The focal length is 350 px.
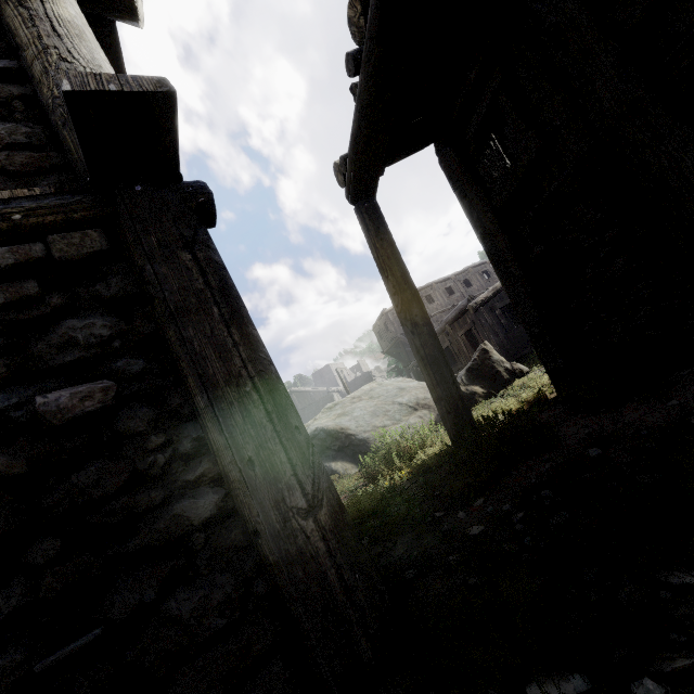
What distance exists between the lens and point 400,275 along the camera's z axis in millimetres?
5461

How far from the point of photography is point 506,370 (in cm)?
979

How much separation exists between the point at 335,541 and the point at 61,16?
3973mm

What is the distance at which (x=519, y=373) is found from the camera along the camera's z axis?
976cm

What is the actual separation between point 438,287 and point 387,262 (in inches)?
1122

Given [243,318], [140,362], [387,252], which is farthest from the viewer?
[387,252]

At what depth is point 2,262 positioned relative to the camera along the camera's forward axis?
1.74 metres

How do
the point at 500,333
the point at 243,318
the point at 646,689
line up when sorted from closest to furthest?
the point at 646,689 < the point at 243,318 < the point at 500,333

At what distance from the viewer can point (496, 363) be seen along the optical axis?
9.79 m

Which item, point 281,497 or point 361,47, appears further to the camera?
point 361,47

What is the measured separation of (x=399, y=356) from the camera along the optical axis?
39406 mm

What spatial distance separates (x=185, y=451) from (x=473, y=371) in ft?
29.9

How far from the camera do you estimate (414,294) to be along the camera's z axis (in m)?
5.44

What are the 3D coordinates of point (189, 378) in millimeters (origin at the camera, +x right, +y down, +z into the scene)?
(-847, 172, 1862)

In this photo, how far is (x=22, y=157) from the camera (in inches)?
83.9

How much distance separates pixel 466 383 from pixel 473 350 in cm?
594

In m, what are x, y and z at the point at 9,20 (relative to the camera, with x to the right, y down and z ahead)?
(-2.39, -2.31, 2.45)

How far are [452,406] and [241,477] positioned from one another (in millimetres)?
3904

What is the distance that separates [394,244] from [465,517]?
13.5 ft

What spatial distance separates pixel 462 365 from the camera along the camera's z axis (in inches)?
635

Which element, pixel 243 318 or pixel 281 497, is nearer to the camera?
pixel 281 497

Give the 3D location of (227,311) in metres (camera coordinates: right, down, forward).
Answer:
(-0.69, -0.20, 2.01)
